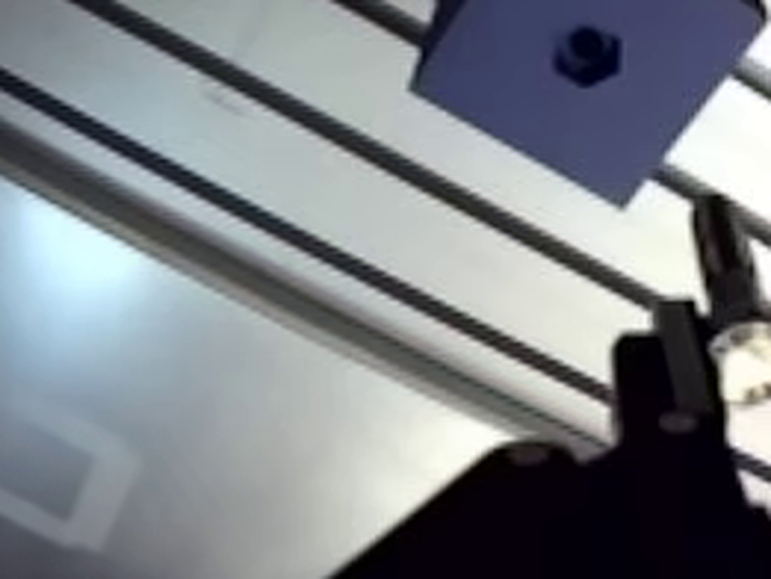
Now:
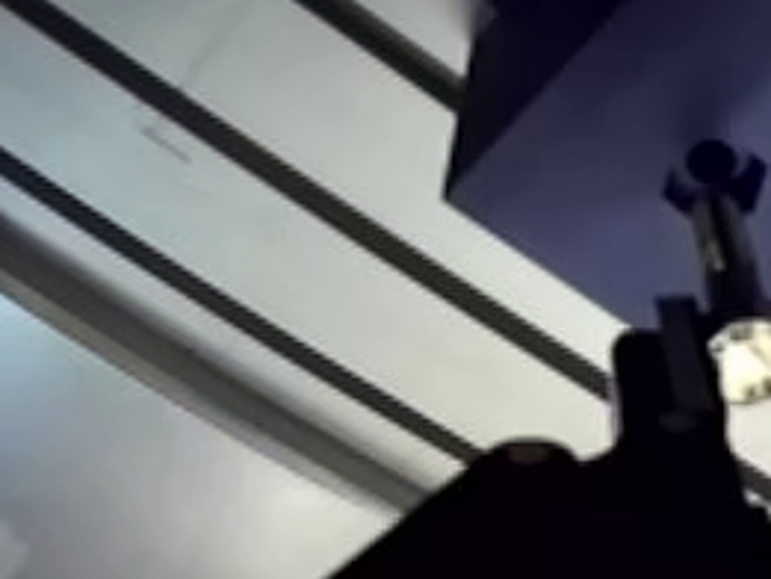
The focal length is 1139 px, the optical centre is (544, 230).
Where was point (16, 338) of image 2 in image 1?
[124, 272]
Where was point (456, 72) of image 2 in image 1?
[424, 22]
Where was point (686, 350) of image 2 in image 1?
on the gripper
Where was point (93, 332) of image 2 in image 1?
[183, 260]
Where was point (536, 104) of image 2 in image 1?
[459, 19]
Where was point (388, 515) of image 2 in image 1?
[425, 389]
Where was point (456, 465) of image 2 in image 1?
[475, 343]
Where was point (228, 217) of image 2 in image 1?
[278, 156]
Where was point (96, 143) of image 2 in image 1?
[175, 111]
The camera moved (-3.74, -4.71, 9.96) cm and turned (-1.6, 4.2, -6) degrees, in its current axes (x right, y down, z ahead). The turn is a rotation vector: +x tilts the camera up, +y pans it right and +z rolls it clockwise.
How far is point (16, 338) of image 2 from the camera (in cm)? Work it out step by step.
Match in image 1: (124, 272)
Lens distortion: too large to triangulate
Estimated depth ≈ 31.7 cm
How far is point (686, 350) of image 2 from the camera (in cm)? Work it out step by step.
Match in image 1: it moves with the camera, so can't triangulate
Estimated depth ≈ 15.7 cm
